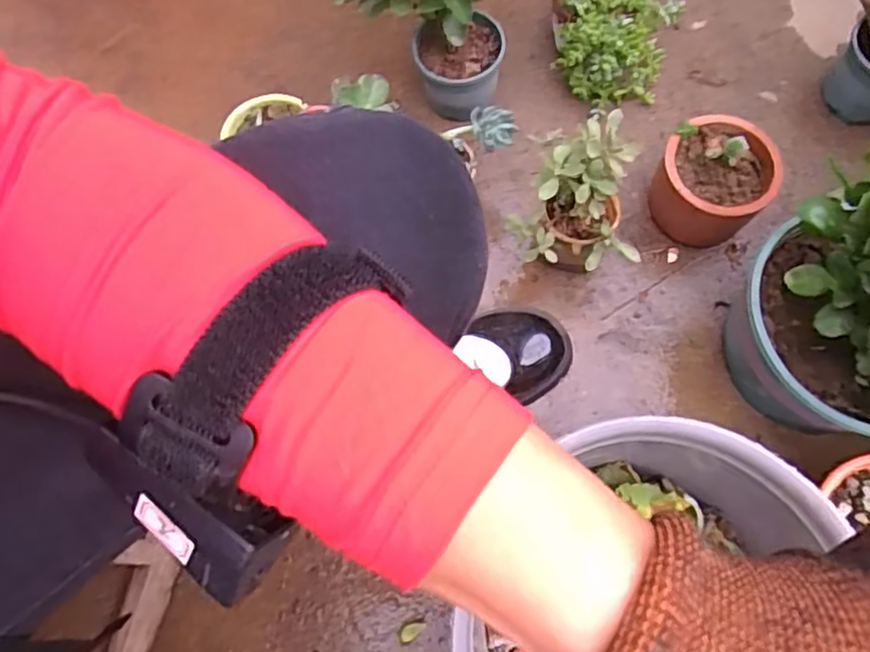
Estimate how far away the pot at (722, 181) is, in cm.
74.5
